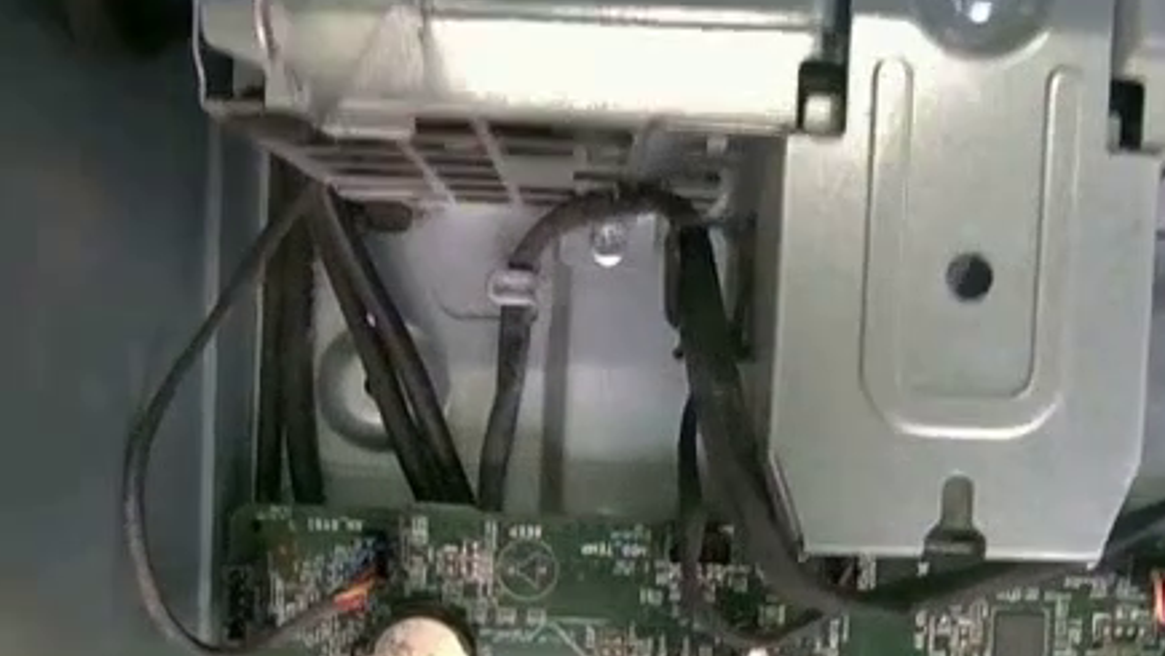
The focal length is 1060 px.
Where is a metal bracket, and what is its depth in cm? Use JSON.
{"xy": [962, 255], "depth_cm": 13.4}
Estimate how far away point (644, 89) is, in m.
0.13
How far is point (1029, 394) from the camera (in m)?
0.14
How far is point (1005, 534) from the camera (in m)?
0.14
